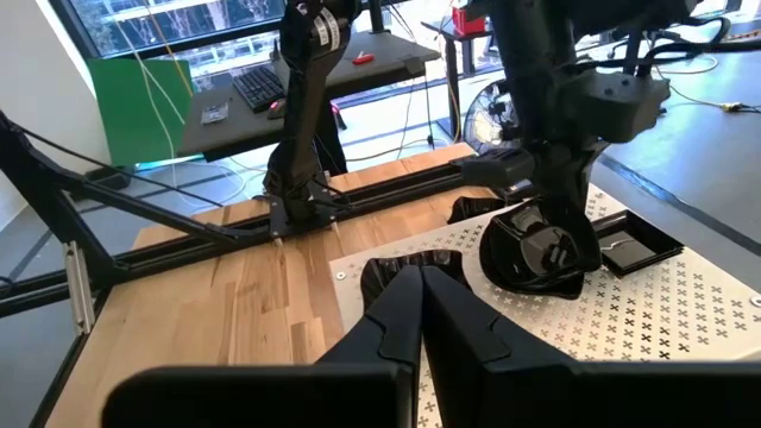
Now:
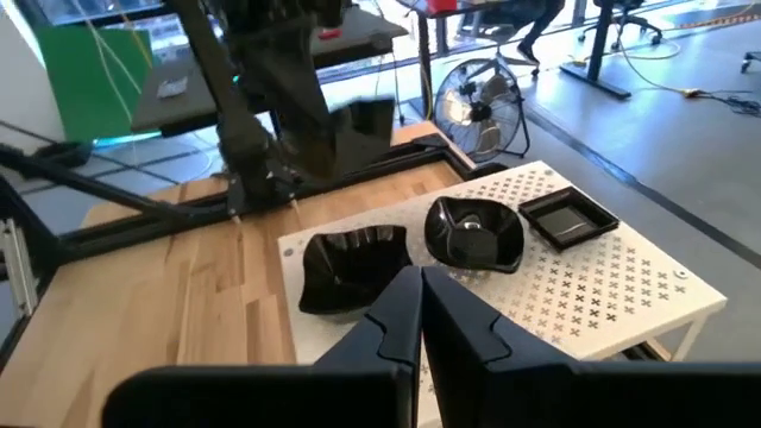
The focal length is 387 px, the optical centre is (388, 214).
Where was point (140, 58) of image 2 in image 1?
[182, 87]
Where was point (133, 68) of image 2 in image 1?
[174, 95]
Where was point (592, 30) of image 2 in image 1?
[622, 46]
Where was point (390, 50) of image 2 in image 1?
[423, 73]
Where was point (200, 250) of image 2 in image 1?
[244, 271]
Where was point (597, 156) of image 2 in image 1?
[633, 174]
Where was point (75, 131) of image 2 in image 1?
[120, 155]
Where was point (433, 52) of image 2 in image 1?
[460, 73]
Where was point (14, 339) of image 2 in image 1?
[75, 356]
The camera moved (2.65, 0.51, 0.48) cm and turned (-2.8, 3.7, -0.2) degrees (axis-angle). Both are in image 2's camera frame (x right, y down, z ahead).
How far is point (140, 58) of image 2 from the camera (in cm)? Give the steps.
In image 1: (182, 87)
Lens distortion: small
Corrected for the turn = (182, 87) rotated by (2.8, -3.7, 0.2) degrees = (145, 60)
Shift in x = 145 − 140 = 5 px, too small to triangulate
Estimated depth ≈ 278.6 cm
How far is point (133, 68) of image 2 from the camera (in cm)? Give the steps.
In image 1: (174, 95)
Lens distortion: small
Corrected for the turn = (174, 95) rotated by (2.8, -3.7, 0.2) degrees = (137, 68)
Shift in x = 137 − 133 = 4 px, too small to triangulate
Estimated depth ≈ 280.0 cm
